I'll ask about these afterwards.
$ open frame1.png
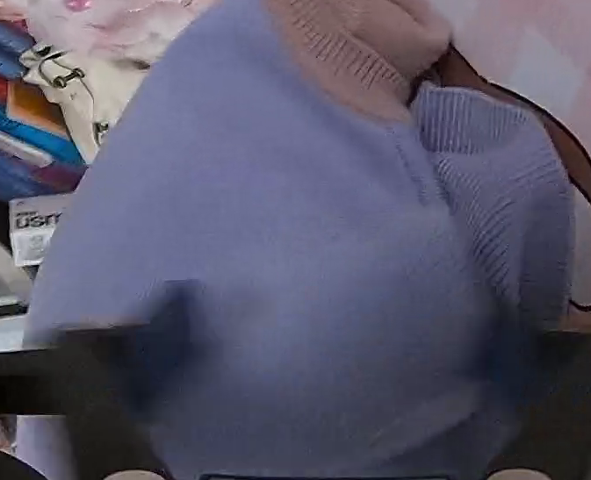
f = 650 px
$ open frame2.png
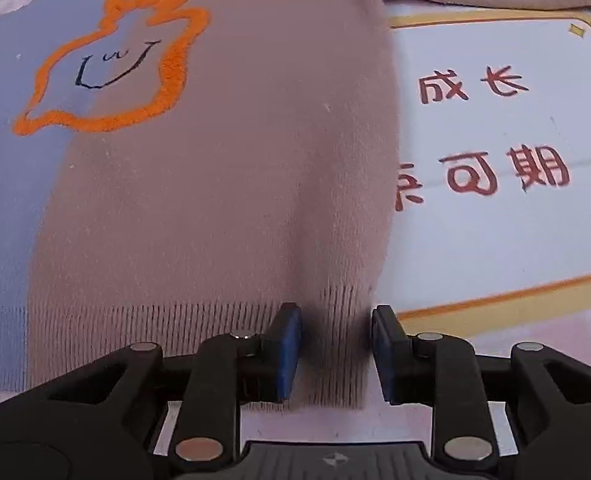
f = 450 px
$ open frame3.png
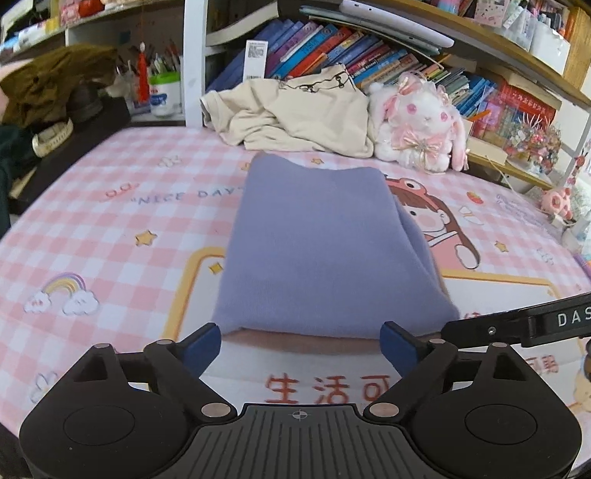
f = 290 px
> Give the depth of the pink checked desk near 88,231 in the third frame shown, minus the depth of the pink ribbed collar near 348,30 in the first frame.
11.1 centimeters.
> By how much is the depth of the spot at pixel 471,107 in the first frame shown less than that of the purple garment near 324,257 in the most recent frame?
6.4 centimeters.
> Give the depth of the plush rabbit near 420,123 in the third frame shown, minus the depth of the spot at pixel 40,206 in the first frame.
-13.3 centimeters.
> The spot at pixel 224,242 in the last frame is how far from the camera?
29.5 centimeters.
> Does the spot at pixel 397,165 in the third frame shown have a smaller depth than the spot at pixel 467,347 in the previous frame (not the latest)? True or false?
False.
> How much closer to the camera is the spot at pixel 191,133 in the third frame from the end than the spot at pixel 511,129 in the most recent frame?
33.2 centimeters.
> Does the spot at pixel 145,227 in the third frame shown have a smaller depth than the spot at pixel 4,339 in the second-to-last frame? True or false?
False.
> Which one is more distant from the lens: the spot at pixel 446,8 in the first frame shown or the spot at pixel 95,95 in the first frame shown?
The spot at pixel 95,95 in the first frame shown.
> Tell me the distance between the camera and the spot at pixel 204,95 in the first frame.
17.8 centimeters.
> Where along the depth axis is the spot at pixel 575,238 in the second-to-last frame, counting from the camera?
16.9 centimeters.
